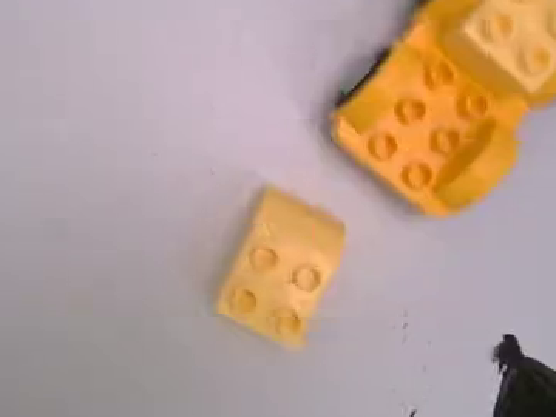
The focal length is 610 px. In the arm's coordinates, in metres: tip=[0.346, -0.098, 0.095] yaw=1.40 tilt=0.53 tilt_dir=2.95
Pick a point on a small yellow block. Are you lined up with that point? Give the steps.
Small yellow block: pixel (289, 254)
Where the gripper would land: (202, 293)
Gap right in the picture: about 0.030 m
Gap up in the picture: about 0.015 m
Picture right, in the arm's axes = (cos(yaw), sin(yaw)) = (cos(1.40), sin(1.40)) = (0.170, 0.985)
Picture up, in the arm's axes = (-sin(yaw), cos(yaw)) = (-0.985, 0.170)
Move = gap right * picture right + gap up * picture up = 0.030 * (0.170, 0.985) + 0.015 * (-0.985, 0.170) = (-0.010, 0.032) m
Goal = tip + move = (0.346, -0.098) + (-0.010, 0.032) = (0.336, -0.066) m
Distance to move = sqrt((-0.010)^2 + 0.032^2) = 0.034 m
Lined up (within 0.02 m)? 0.034 >= 0.02, so no
